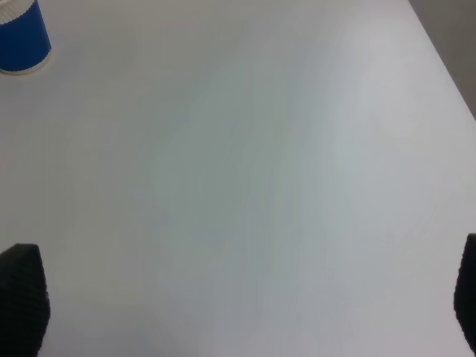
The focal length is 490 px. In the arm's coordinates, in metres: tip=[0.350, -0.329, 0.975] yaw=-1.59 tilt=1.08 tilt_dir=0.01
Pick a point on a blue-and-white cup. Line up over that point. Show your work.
Blue-and-white cup: pixel (11, 27)
Going straight down, the gripper lands: below the image
Error right in the image ~ -0.208 m
Error up in the image ~ 0.316 m
Image right, in the arm's axes = (cos(yaw), sin(yaw)) = (cos(-1.59), sin(-1.59)) = (-0.019, -1.000)
Image up, in the arm's axes = (-sin(yaw), cos(yaw)) = (1.000, -0.019)
Move = error right * image right + error up * image up = -0.208 * (-0.019, -1.000) + 0.316 * (1.000, -0.019) = (0.320, 0.202) m
New position = tip + move = (0.350, -0.329) + (0.320, 0.202) = (0.670, -0.127) m
Distance to move = sqrt(0.320**2 + 0.202**2) = 0.378 m
Lined up to begin with (within 0.02 m)? 0.378 >= 0.02, so no
